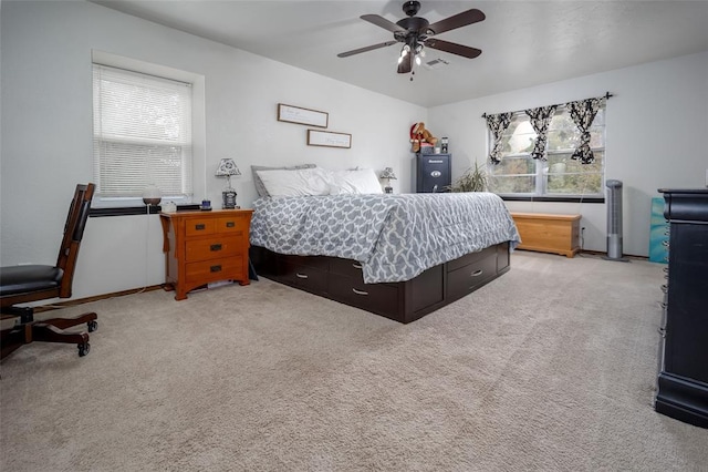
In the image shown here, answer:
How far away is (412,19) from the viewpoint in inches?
103

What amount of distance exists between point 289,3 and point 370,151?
9.00 feet

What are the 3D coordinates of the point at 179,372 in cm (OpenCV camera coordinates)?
(-87, 68, 171)

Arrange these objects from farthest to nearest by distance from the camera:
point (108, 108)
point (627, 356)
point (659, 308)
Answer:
point (108, 108) > point (659, 308) > point (627, 356)

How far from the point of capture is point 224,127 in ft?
11.9

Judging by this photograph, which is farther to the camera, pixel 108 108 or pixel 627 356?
pixel 108 108

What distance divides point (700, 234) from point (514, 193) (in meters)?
4.53

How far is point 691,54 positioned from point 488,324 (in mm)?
4388

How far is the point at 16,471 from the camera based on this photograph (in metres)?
1.10

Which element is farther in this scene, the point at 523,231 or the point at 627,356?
the point at 523,231

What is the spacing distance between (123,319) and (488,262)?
310 cm

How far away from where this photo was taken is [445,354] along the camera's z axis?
192 cm

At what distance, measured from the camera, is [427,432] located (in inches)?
50.6

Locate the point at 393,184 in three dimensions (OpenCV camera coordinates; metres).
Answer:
(0.67, -0.88, 5.90)

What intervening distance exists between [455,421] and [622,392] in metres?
0.82

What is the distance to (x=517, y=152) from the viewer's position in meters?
5.55

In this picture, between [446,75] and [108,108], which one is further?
[446,75]

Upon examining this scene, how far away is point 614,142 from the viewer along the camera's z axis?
4.61 meters

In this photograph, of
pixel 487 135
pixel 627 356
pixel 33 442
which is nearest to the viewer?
pixel 33 442

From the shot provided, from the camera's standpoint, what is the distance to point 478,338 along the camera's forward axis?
83.2 inches

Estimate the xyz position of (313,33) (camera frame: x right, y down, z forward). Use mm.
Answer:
(-392, -1960, 3340)

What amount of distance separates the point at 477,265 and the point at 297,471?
8.11 feet

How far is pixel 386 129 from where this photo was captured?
5.63m
